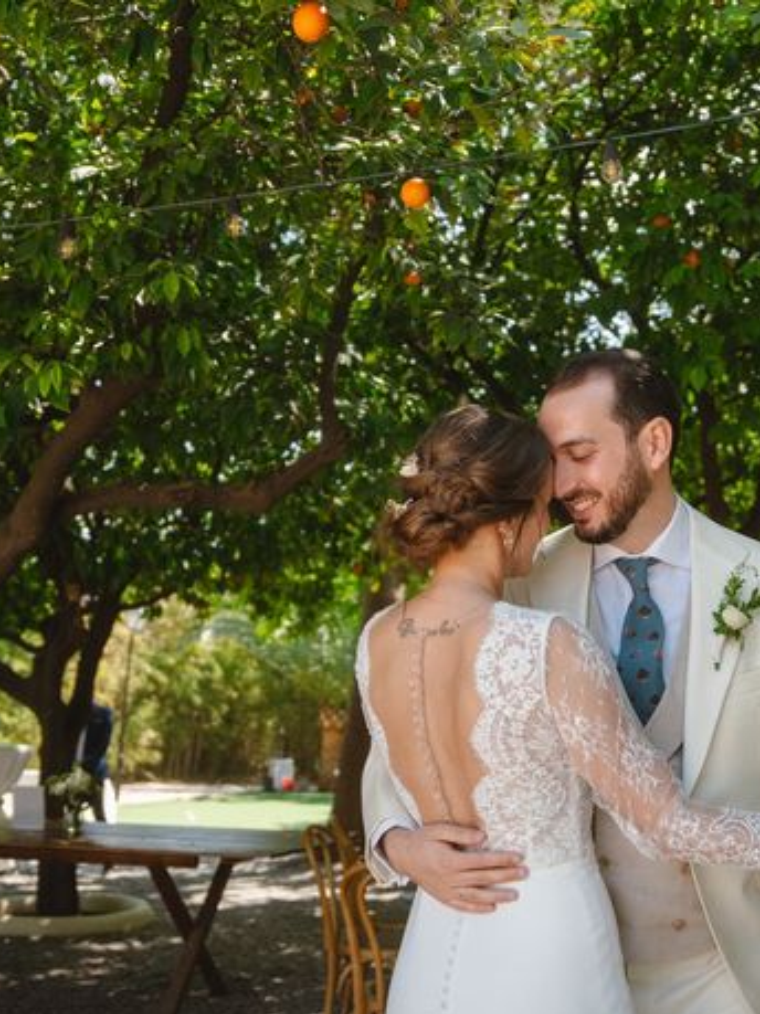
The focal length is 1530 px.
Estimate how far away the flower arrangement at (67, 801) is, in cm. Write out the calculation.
Edge pixels: (74, 767), (74, 836)
True size: about 38.7 cm
Size in the image = 836 - 767 = 69 px
Depth = focal length * true size / size in the image = 1530 * 38.7 / 69 = 858.1 cm
